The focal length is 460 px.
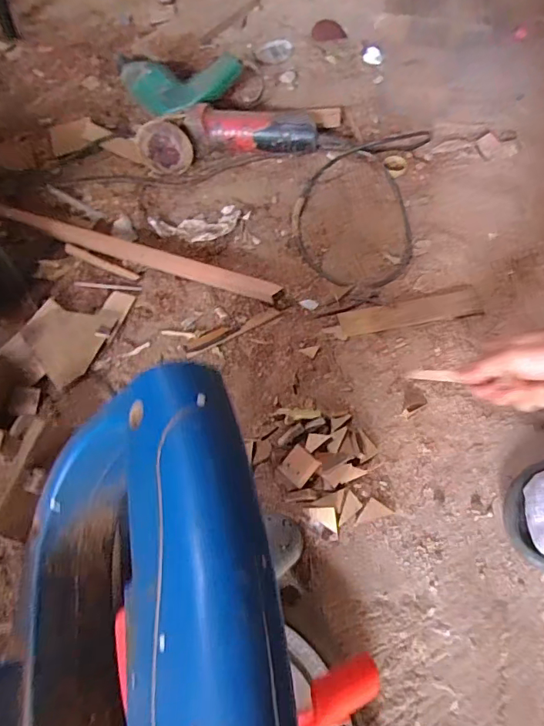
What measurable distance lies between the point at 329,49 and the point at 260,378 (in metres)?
0.736

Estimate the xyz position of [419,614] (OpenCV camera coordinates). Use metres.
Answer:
(0.140, 0.238, 0.433)

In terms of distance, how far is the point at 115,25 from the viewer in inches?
39.42

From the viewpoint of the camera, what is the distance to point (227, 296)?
2.052 ft

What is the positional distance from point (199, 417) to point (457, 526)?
1.376ft

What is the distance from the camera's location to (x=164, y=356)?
59.7cm

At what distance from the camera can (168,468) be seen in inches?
5.30

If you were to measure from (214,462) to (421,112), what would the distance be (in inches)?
32.34

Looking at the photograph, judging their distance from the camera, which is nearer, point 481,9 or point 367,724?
point 367,724

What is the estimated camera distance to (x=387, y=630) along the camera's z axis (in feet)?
1.402

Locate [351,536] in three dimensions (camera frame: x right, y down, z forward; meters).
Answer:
(0.082, 0.177, 0.470)

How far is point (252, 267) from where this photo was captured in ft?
2.159

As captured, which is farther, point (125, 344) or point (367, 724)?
point (125, 344)

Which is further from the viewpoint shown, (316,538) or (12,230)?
(12,230)

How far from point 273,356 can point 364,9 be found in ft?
2.738

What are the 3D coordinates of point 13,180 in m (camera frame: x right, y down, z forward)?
(-0.427, -0.301, 0.756)

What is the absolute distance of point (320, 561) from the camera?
0.457 metres

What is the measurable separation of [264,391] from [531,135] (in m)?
0.617

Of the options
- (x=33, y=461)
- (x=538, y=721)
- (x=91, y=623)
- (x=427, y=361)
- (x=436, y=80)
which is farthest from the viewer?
(x=436, y=80)

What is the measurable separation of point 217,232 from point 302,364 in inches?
9.94

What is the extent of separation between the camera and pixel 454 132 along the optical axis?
77.1 centimetres

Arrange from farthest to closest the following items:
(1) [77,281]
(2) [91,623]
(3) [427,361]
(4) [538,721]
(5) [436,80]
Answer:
1. (5) [436,80]
2. (1) [77,281]
3. (3) [427,361]
4. (4) [538,721]
5. (2) [91,623]

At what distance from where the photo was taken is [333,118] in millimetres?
789
